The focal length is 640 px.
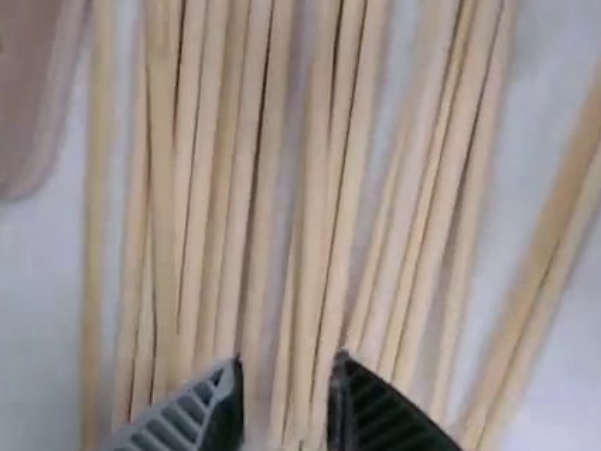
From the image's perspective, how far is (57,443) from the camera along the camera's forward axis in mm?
196

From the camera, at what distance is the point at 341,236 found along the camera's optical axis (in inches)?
6.82

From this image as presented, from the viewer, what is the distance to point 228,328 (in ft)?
0.590

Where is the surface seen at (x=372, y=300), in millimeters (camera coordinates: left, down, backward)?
(-20, 20, -176)

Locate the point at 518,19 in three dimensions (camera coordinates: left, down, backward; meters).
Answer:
(-0.052, -0.049, -0.161)

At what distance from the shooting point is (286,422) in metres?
0.184

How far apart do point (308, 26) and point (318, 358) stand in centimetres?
8.9

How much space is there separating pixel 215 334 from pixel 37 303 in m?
0.055

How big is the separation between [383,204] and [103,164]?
0.077m

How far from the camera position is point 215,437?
113mm

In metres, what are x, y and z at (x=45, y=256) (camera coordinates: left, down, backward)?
(0.074, 0.009, -0.185)

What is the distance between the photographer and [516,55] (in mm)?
163

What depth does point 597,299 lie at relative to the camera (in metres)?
0.172

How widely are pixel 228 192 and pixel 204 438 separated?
0.263ft

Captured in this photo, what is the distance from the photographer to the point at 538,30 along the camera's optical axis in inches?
6.36

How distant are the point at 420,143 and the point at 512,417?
0.080 m

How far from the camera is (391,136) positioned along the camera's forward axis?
17.0 centimetres

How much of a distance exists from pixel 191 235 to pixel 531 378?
101mm
